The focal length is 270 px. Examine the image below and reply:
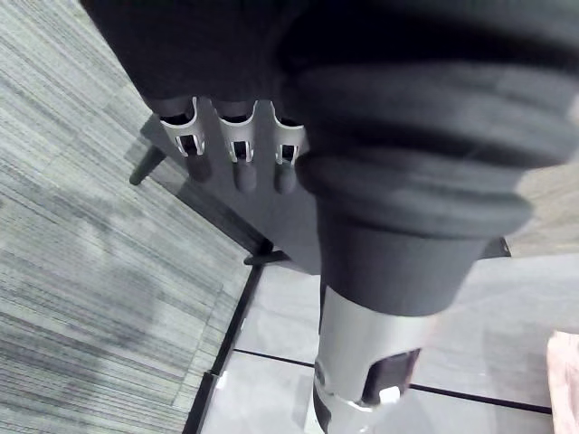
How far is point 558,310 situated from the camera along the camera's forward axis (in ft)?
1.221

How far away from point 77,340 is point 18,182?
0.323 metres

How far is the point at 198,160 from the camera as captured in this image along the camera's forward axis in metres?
0.152

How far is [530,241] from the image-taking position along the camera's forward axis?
415mm

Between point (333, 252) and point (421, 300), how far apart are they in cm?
2.2

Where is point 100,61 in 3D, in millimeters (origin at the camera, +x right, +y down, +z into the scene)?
(-452, -373, 629)

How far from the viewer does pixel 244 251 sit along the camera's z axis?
2.847 feet

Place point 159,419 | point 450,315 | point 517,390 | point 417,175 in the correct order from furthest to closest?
1. point 159,419
2. point 450,315
3. point 517,390
4. point 417,175

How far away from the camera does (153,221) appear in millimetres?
676

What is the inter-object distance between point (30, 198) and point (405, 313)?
70.4 centimetres

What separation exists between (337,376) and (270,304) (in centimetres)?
72.7

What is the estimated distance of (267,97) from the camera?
79mm

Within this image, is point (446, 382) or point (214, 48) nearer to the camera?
point (214, 48)

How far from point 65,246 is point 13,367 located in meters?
0.225

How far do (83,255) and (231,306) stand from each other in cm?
39.0

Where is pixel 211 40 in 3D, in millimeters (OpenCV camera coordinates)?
(-20, -42, 62)

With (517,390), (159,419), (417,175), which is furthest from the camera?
(159,419)

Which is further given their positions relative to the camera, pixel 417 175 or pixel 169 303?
pixel 169 303

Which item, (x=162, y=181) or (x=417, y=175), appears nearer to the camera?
(x=417, y=175)

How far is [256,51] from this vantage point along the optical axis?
0.204ft

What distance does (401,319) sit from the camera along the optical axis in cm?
6.4

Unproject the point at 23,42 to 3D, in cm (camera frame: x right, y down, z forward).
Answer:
(-54.5, -36.2, 53.1)

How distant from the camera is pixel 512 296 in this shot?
0.422 m
